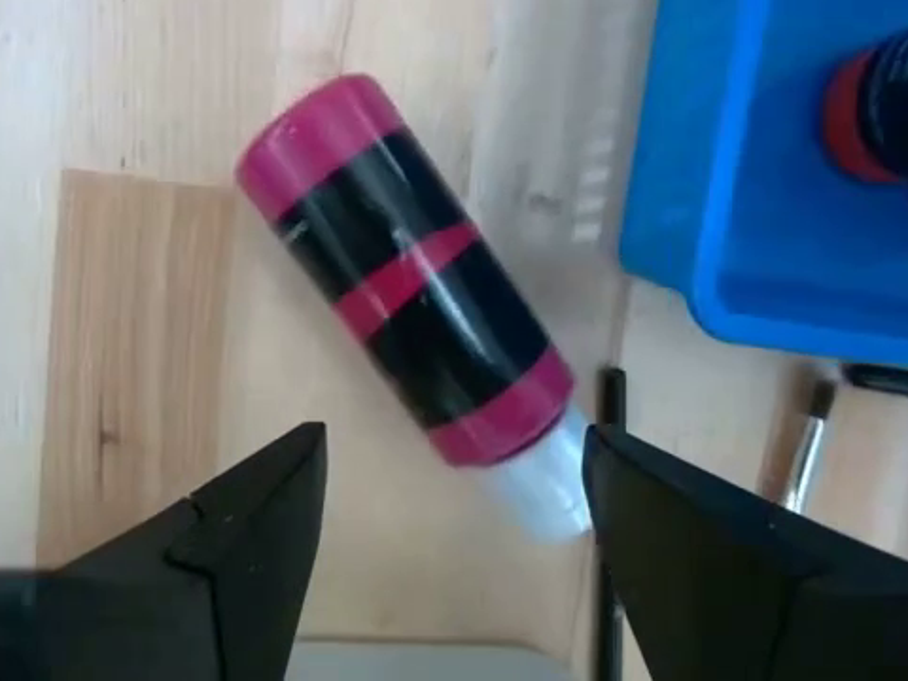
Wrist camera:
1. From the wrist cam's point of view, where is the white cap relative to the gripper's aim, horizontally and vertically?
1.7 centimeters right; 1.4 centimeters down
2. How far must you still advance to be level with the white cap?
~1.2 centimeters
